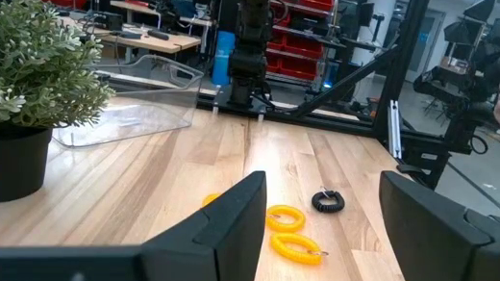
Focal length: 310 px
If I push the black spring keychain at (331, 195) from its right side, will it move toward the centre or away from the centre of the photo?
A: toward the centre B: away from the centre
A
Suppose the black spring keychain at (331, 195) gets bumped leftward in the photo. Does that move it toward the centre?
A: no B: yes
B
